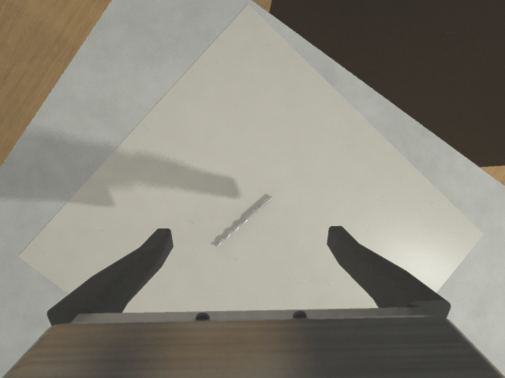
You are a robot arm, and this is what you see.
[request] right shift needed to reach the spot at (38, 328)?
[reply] No.
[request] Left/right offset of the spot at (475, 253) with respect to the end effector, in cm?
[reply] 22.8 cm right or so.
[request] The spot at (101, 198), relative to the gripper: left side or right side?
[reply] That's left.
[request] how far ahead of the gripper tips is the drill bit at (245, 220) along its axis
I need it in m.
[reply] About 0.048 m, forward only.
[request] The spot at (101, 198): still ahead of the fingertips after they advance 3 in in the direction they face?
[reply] No.
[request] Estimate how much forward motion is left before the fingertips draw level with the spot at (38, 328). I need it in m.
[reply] 0.011 m forward.
